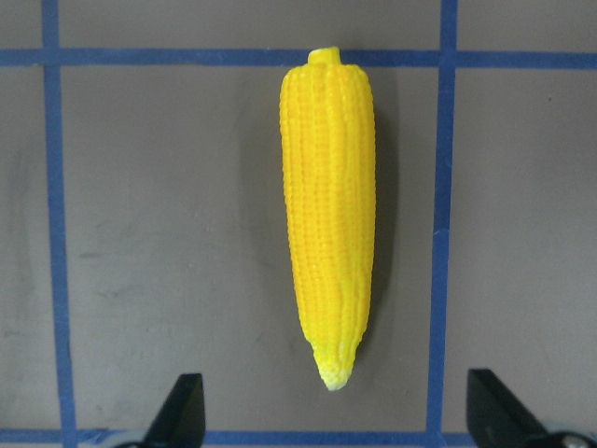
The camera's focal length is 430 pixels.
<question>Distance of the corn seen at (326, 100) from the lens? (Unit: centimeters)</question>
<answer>21.2cm</answer>
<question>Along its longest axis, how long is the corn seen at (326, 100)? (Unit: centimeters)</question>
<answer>18.5cm</answer>
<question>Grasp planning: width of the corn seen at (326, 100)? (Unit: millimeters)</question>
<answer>46mm</answer>
